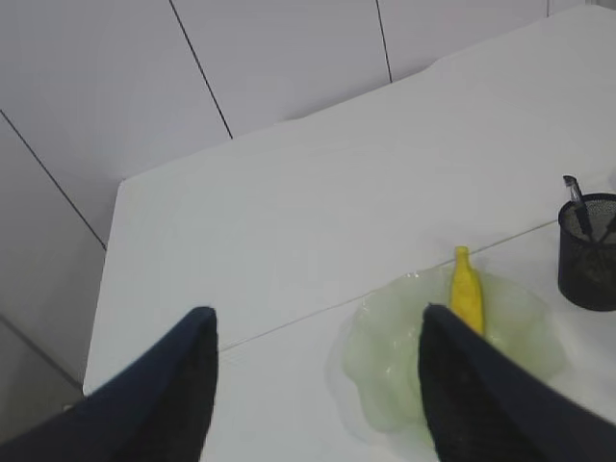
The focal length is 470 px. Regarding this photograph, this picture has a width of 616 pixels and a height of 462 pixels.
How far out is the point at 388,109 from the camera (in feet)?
3.338

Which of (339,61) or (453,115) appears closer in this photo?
(453,115)

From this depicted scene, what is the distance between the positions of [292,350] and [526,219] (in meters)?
0.371

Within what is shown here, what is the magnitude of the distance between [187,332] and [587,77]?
1004mm

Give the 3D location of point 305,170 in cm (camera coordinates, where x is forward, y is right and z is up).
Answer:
(92.6, -0.6, 8.8)

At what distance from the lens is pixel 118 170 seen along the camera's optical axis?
43.15 inches

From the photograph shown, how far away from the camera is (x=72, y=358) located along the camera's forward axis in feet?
4.547

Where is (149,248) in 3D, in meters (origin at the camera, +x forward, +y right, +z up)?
(0.870, -0.291, -0.061)

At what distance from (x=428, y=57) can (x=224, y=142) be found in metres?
0.518

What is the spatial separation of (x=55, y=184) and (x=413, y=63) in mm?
866

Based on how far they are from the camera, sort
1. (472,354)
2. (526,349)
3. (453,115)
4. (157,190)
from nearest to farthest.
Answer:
1. (472,354)
2. (526,349)
3. (453,115)
4. (157,190)

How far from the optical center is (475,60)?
3.512 ft

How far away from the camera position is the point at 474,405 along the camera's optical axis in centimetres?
8.5

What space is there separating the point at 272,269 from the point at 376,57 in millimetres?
604

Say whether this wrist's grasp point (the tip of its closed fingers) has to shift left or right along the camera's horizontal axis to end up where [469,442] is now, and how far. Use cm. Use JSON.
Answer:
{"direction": "right", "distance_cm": 2.7}

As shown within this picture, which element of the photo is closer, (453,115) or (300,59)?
(453,115)

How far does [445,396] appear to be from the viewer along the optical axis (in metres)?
0.100

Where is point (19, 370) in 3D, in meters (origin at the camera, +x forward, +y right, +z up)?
(1.247, -0.754, -0.404)

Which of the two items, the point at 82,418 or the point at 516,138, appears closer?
the point at 82,418

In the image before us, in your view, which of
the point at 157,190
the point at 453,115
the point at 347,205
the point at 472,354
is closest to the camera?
the point at 472,354

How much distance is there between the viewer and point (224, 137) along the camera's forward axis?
3.637ft

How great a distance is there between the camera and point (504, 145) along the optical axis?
2.650ft

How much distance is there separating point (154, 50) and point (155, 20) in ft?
0.190

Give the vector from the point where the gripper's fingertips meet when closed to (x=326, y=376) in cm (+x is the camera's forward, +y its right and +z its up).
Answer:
(44.2, 1.9, -15.9)

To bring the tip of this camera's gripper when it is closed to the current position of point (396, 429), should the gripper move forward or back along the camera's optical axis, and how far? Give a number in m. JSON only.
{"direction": "forward", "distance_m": 0.348}

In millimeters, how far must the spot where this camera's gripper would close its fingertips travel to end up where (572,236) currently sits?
461

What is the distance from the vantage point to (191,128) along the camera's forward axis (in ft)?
3.534
